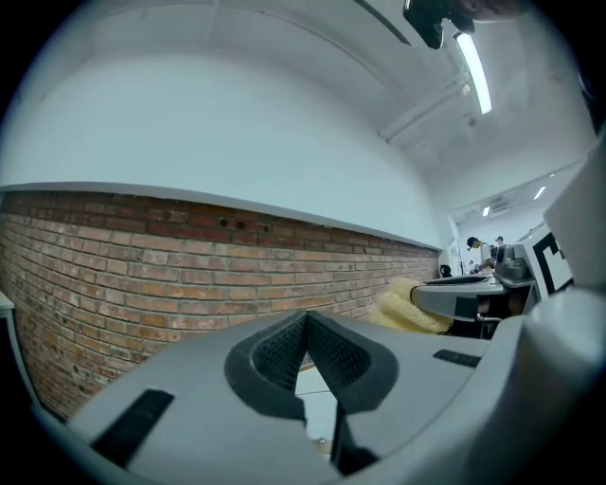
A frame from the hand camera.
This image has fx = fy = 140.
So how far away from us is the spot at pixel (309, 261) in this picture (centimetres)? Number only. 73
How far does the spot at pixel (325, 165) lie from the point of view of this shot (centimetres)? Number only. 75
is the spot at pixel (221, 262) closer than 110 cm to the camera yes
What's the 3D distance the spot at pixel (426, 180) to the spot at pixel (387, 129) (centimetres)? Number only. 188
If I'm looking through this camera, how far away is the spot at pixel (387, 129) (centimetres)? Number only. 137
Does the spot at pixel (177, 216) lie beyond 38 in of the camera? no
